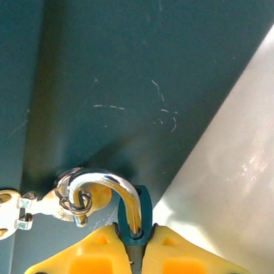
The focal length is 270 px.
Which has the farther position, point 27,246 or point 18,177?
point 27,246

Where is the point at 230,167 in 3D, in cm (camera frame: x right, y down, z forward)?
(2.9, 0.9, 8.4)

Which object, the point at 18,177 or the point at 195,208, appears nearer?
the point at 18,177

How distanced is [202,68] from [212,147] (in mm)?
29

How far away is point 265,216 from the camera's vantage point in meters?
0.075

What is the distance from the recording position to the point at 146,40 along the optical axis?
61mm

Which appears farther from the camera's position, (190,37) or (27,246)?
(27,246)

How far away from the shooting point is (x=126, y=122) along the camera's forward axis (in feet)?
0.249

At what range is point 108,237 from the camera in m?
0.081

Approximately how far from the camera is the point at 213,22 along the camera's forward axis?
0.065 metres

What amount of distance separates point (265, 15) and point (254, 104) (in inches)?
0.90

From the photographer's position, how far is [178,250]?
7.4 centimetres

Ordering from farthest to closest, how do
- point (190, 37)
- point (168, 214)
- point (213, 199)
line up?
point (168, 214), point (213, 199), point (190, 37)

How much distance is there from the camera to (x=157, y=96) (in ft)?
0.242

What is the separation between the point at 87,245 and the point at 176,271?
2.6 cm

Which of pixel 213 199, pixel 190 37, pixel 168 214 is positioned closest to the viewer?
pixel 190 37

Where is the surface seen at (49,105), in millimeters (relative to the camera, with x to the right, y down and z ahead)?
(-20, -7, 63)

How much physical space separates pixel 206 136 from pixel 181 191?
0.99 inches

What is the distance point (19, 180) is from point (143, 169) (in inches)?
1.59

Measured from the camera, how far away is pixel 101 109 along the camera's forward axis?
70mm

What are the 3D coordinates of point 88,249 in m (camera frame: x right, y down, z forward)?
(-0.013, 0.031, 0.074)

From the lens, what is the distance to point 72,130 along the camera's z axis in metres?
0.070

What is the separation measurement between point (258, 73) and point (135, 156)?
0.143ft
